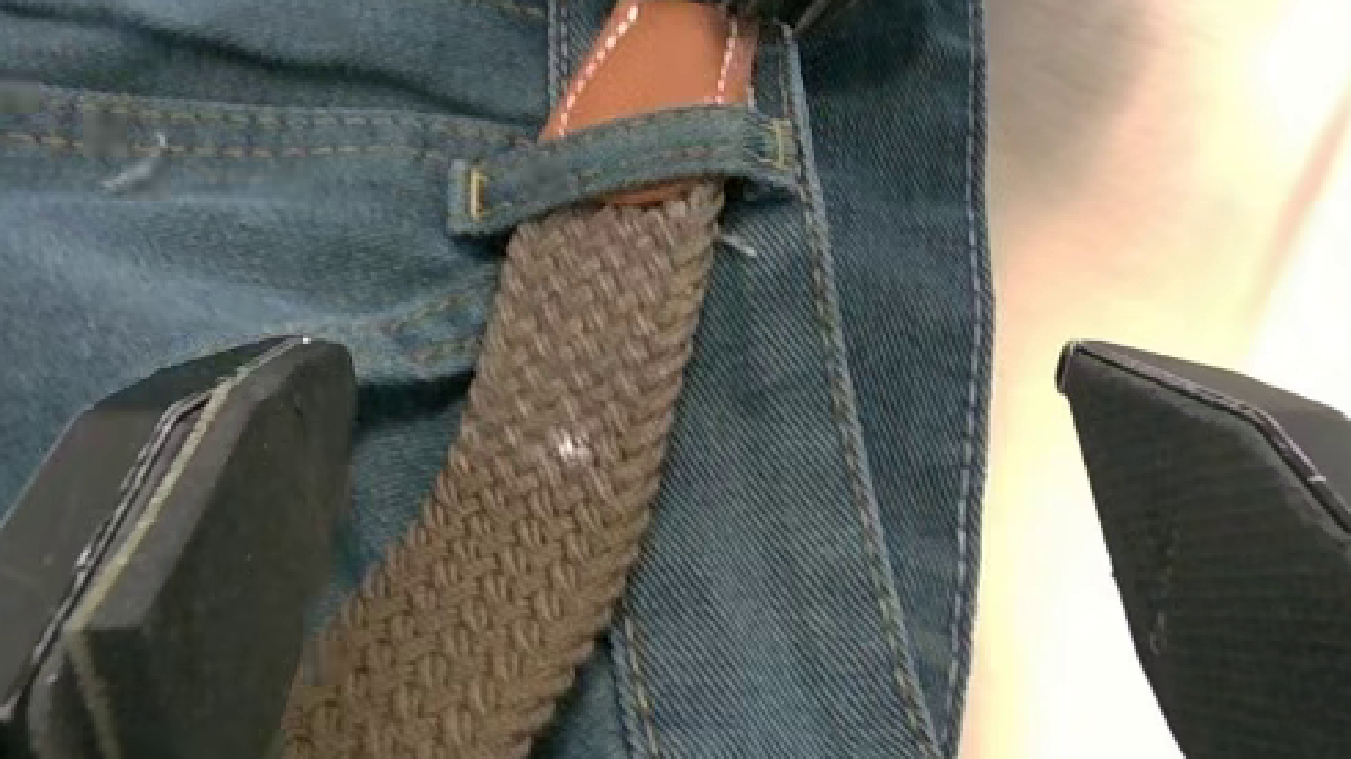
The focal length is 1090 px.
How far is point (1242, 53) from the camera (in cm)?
22.3
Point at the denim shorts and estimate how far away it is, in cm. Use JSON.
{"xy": [155, 17], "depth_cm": 15.8}
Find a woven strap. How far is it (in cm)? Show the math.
Pixel: (595, 386)
Endpoints: (385, 559), (586, 656)
Apparent span = sqrt((586 - 385)^2 + (656 - 559)^2) = 223 px
Physical span ≈ 2.6 cm
Distance from the camera = focal length * physical span / apparent span = 1090 * 2.6 / 223 = 12.7 cm
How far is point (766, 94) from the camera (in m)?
0.157
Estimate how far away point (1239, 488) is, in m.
0.074
